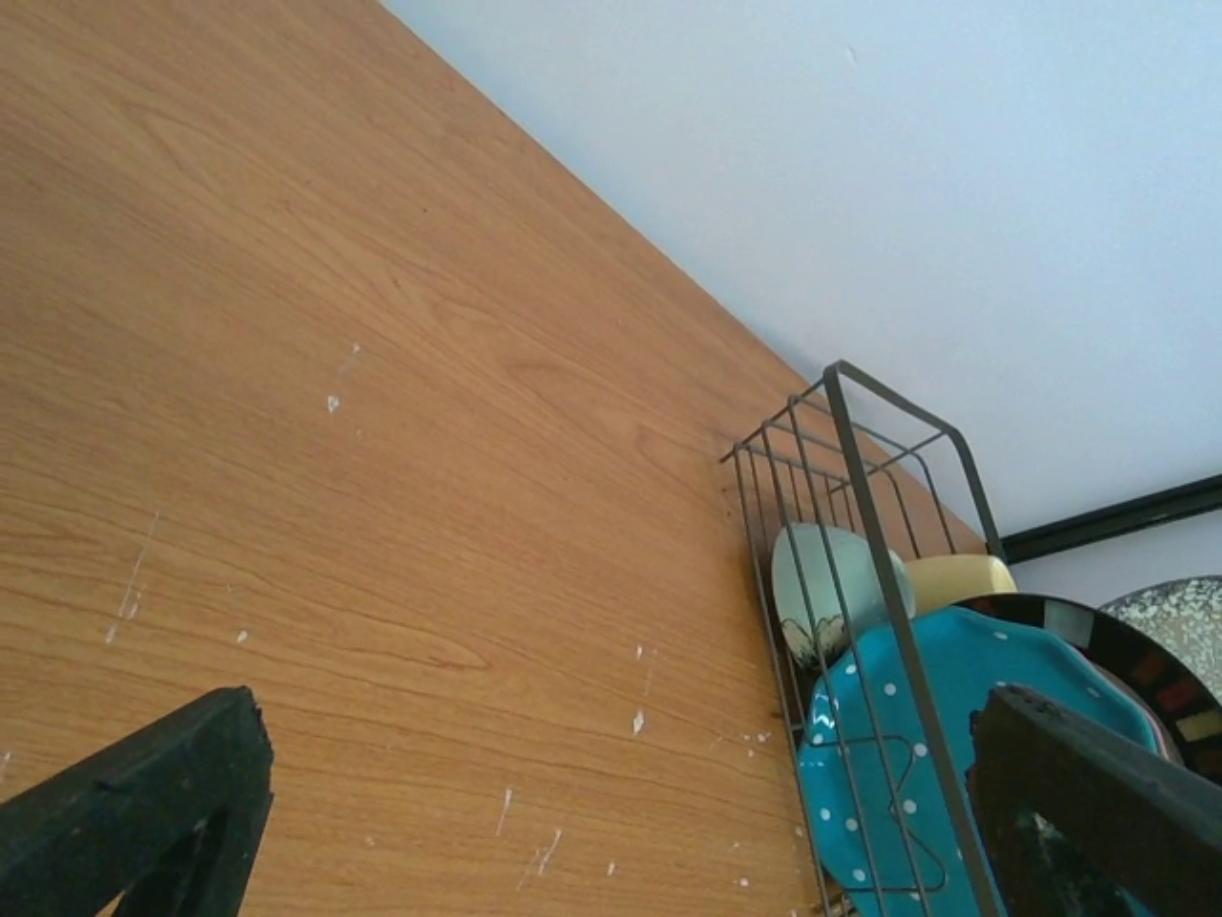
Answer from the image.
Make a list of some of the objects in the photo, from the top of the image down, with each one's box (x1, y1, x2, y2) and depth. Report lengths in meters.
black wire dish rack: [724, 361, 1004, 917]; 0.447 m
speckled gray plate: [1102, 575, 1222, 697]; 0.499 m
black plate: [955, 594, 1222, 785]; 0.397 m

